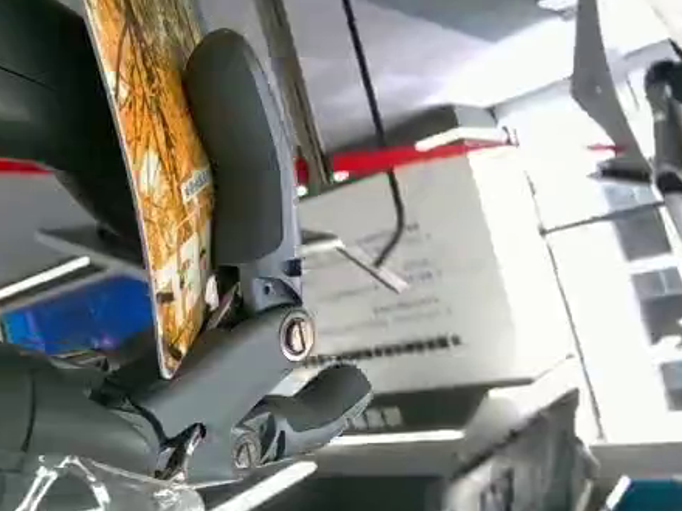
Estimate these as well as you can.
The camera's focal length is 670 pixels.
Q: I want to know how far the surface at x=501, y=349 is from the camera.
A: Depth: 5.44 m.
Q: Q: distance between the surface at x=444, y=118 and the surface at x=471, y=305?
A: I'd say 1.55 m.
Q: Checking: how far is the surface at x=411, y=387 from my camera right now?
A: About 5.76 m.
